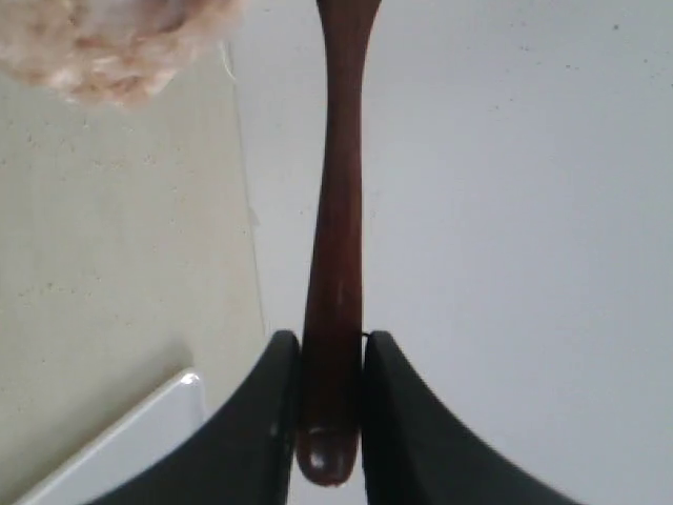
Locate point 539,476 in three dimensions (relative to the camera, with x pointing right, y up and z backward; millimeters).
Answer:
(222, -265, -565)

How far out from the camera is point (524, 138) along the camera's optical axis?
44.1 cm

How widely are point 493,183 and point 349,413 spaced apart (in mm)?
398

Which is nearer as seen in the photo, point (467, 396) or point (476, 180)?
point (476, 180)

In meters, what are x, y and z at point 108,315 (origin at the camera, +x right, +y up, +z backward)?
(-0.177, -0.067, -0.409)

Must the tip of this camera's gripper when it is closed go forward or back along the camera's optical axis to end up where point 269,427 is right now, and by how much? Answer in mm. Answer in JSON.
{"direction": "back", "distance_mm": 42}

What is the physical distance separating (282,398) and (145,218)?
381 millimetres

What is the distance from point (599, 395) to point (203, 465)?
0.518 meters

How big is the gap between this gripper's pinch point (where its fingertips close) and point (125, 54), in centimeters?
12.5

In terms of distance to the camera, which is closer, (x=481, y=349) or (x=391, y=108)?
(x=391, y=108)

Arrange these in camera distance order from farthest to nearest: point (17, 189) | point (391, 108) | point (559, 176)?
point (391, 108) → point (559, 176) → point (17, 189)

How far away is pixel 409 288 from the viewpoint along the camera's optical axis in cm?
54.6

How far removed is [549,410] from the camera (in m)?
0.524

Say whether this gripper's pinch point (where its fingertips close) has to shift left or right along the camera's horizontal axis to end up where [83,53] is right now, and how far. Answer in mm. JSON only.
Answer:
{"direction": "left", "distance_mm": 79}

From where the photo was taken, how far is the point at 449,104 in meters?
0.457

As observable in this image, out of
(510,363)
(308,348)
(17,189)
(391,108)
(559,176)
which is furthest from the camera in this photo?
(510,363)

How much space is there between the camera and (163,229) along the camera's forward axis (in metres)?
0.457

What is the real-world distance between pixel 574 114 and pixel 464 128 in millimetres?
88

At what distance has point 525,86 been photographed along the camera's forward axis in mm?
425

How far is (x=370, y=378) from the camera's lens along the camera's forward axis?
0.098 m

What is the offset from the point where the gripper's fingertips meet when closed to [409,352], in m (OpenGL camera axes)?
(0.084, -0.105, -0.457)

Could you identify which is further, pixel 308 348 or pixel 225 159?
pixel 225 159

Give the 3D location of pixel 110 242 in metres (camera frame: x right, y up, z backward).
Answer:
(-0.172, -0.010, -0.402)

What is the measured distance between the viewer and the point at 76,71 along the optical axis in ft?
0.565

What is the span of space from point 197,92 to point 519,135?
290mm

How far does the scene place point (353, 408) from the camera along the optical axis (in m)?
0.103

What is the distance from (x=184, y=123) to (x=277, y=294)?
249mm
